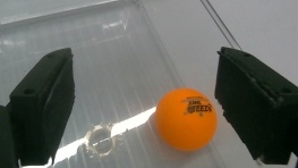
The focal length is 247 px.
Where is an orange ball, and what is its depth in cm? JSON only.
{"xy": [187, 118], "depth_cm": 14.9}
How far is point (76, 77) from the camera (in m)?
0.20
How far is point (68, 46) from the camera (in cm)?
21.7
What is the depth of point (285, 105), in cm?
6.6
